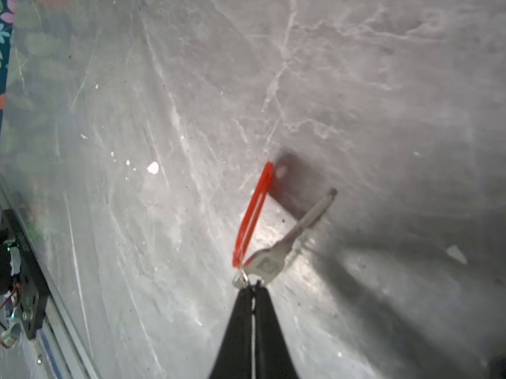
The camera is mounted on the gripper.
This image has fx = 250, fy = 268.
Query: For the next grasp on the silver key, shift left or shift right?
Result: Right.
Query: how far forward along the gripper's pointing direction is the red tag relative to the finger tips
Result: 4.2 centimeters.
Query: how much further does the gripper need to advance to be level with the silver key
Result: 2.8 centimeters.
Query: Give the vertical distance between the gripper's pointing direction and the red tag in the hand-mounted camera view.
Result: Up by 0.5 centimeters.
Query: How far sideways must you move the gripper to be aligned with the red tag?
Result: Right by 0.3 centimeters.
